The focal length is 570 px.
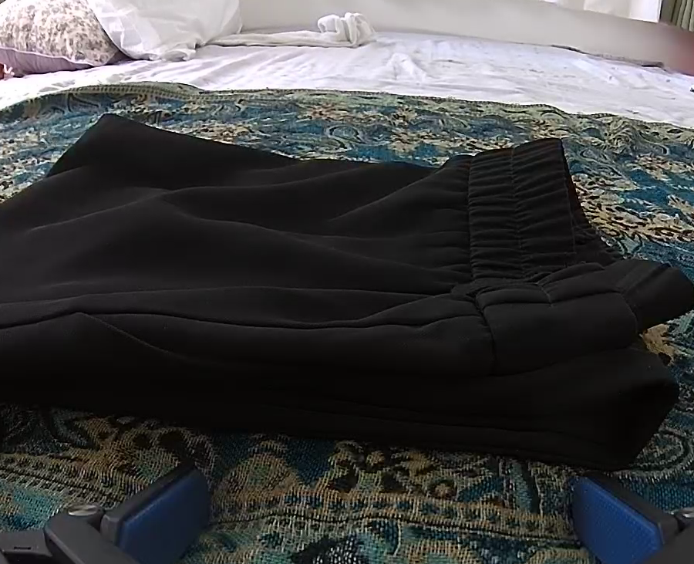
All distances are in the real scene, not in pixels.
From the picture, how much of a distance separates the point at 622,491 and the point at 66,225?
25.2 cm

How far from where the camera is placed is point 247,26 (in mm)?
1661

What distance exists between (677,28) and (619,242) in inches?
65.30

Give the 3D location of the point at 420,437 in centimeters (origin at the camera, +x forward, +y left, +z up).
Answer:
(15.6, -2.0, -4.3)

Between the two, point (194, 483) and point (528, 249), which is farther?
point (528, 249)

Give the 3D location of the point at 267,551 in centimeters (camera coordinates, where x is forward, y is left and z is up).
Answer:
(12.5, 2.0, -6.3)

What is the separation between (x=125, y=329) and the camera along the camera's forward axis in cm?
15.7

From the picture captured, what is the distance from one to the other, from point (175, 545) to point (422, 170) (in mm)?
247

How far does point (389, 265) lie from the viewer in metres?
0.22

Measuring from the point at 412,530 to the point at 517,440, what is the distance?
4.3 centimetres

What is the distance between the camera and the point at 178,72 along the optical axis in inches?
35.15

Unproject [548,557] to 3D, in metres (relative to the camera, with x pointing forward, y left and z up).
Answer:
(0.122, -0.048, -0.066)

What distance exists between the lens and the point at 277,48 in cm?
119.5

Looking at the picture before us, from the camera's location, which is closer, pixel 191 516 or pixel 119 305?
pixel 191 516

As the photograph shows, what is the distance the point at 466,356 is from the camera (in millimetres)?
157

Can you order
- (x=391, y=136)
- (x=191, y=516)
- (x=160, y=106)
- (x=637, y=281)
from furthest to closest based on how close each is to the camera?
(x=160, y=106), (x=391, y=136), (x=637, y=281), (x=191, y=516)

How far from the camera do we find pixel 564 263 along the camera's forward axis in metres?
0.23

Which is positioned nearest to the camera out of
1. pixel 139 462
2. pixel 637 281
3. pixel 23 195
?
pixel 139 462

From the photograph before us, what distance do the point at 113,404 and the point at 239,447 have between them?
4.3cm

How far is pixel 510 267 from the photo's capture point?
227 millimetres

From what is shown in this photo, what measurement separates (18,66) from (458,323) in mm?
1367

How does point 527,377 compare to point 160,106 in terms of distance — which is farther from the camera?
point 160,106

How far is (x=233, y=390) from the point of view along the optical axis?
157 millimetres
